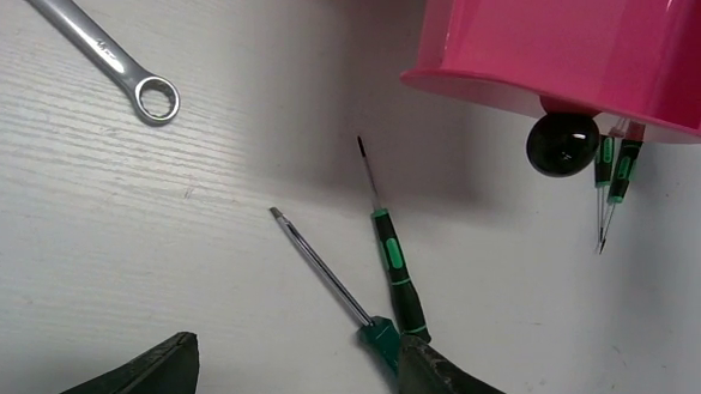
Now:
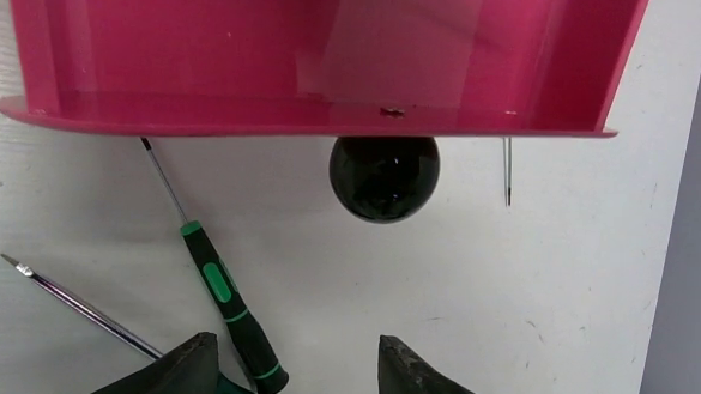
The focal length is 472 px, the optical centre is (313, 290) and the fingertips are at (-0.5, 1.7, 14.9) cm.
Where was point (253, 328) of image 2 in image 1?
[411, 293]
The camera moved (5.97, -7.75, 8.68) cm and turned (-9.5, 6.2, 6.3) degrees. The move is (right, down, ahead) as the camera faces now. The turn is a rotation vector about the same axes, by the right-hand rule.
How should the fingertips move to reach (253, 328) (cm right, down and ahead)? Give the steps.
In image 1: (411, 293)
Lens distortion: small
With the camera's turn undone = (411, 293) rotated by (9.5, -6.2, -6.3) degrees = (355, 207)
Shift in y = 207 - 328 = -121 px
Pixels from centre = 207 - 290 = -83 px
Depth = (focal length * move down - pixels from centre * move ahead) / shift = (472 * (-7.75) - (-83) * 8.68) / (-121) = (-3658 - (-720.44)) / (-121) = -2937.56 / (-121) = 24.3 cm
Right of the camera = (x - centre x) * depth / focal length = (253 - 313) * 24.3 / 472 = -3.1 cm
Down from the camera = (y - centre y) * depth / focal length = (328 - 290) * 24.3 / 472 = 2.0 cm
Offset = (right, down, depth) - fingertips = (-3.1, 2.0, 24.3) - (-0.5, 1.7, 14.9) = (-2.6, 0.3, 9.4) cm
If I closed now, would that point be between the fingertips? no
